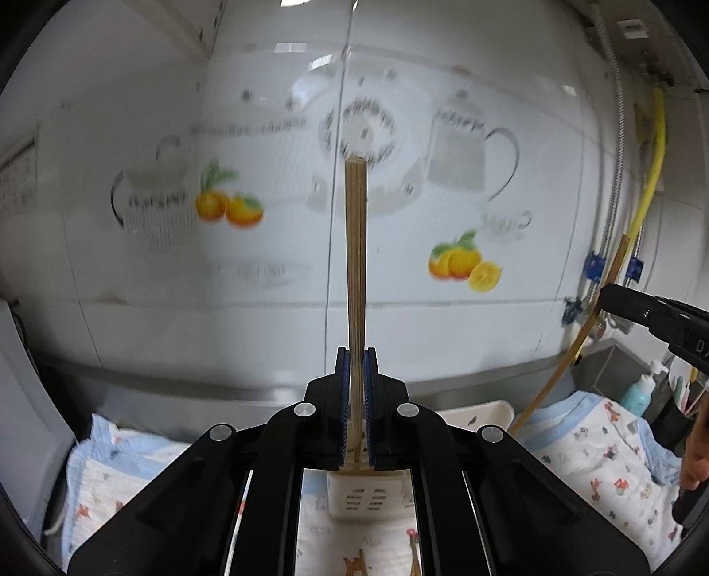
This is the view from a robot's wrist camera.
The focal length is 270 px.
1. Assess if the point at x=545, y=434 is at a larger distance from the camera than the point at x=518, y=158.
yes
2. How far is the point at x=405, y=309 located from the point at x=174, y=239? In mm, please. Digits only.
246
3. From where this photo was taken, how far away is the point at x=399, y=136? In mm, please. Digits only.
216
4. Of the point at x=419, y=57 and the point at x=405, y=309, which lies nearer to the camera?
point at x=419, y=57
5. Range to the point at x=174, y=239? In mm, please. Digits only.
215
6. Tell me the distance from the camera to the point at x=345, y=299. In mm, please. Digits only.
271
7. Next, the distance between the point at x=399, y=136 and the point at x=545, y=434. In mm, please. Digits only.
504
